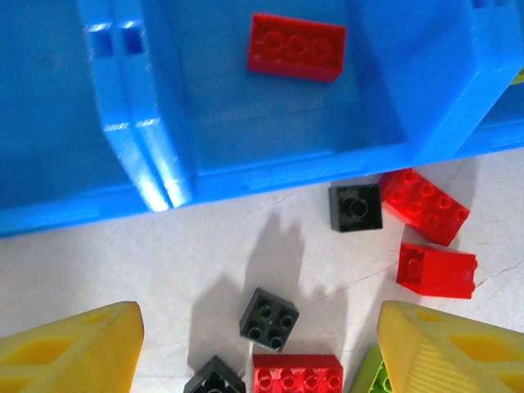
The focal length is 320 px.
Moving forward 9in along where it's aimed, does the hand stay short of the small black cube seen at (268, 321)? Reply YES or NO.
Answer: NO
Moving forward 4in along where it's aimed, does the hand stay short of the blue tray seen at (137, 112)? Reply YES or NO.
Answer: NO
Lateral offset, tool tip to the blue tray seen at (137, 112) in inches? Roughly is fine. Count right as positive.
Answer: -2
